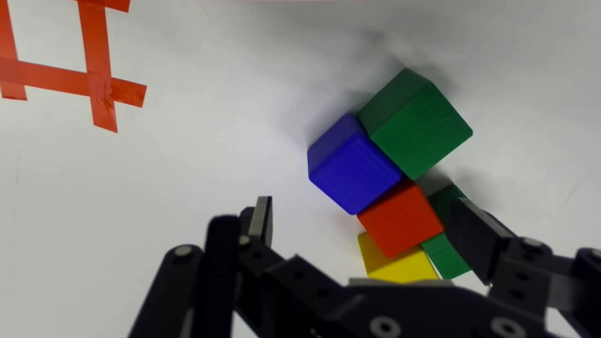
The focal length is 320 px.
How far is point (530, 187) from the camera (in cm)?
28.8
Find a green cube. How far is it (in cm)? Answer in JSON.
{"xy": [420, 129], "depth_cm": 20.9}
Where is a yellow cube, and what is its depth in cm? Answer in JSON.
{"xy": [404, 267], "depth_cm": 26.2}
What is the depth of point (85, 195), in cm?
29.0
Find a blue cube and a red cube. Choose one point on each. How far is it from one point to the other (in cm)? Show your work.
Blue cube: pixel (356, 172), depth: about 22.4 cm
Red cube: pixel (401, 218), depth: about 24.0 cm
Difference in the image plane: about 5.0 cm
Depth difference = 24.0 - 22.4 = 1.6 cm
Distance = sqrt(difference in the image plane^2 + depth difference^2) = sqrt(5.0^2 + 1.6^2) = 5.2 cm
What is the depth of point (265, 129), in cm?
26.2
